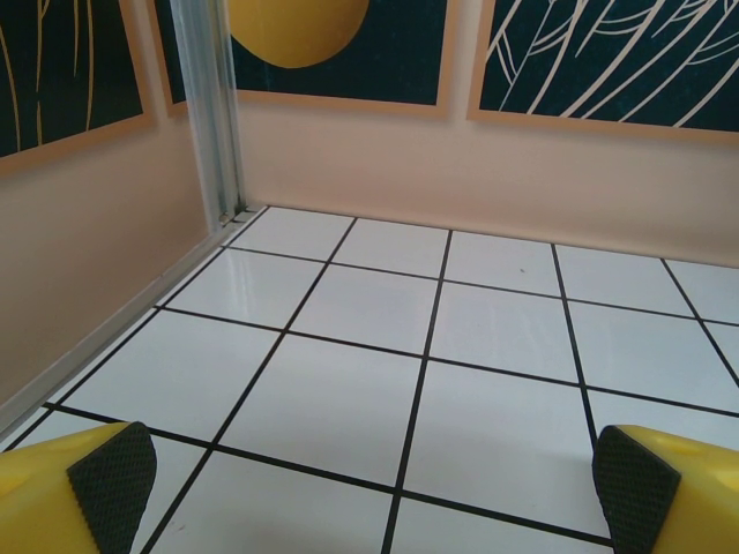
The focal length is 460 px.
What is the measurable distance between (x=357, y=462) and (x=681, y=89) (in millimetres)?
413

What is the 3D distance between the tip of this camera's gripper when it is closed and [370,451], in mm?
157

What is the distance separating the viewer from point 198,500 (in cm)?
21.4

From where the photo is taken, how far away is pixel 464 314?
345mm

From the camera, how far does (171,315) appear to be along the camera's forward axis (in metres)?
0.333

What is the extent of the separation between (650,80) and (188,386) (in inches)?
17.53

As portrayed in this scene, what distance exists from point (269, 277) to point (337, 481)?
0.652ft

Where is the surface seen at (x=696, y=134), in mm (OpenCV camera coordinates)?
(297, -131, 407)

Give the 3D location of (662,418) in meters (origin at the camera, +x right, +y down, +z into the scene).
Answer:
(0.173, 0.081, 0.265)

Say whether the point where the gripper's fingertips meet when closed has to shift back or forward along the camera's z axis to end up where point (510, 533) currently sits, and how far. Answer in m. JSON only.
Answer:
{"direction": "forward", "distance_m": 0.111}

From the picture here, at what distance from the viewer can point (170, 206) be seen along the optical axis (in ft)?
1.500

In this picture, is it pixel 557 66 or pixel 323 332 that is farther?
pixel 557 66

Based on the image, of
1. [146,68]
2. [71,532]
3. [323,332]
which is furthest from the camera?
[146,68]

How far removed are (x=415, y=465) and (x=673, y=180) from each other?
14.98 inches

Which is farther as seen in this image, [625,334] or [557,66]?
[557,66]

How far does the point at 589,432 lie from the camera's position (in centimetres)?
25.5

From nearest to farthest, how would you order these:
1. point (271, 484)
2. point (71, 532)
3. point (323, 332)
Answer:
point (71, 532) < point (271, 484) < point (323, 332)

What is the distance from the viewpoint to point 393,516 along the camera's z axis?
21.1 cm

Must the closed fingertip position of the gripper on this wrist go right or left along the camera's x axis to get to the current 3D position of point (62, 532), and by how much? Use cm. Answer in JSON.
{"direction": "left", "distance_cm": 4.8}

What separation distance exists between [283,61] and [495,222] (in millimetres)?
277

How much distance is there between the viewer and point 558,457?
24.0cm

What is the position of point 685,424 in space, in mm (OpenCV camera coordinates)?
(184, 84, 261)

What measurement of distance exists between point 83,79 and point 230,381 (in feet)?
0.853

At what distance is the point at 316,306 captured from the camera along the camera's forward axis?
13.77 inches

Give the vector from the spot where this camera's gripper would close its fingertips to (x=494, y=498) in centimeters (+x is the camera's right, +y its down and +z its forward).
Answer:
(6.0, 7.1, 12.6)

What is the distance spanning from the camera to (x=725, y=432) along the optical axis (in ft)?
0.843

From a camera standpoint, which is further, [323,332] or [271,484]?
[323,332]
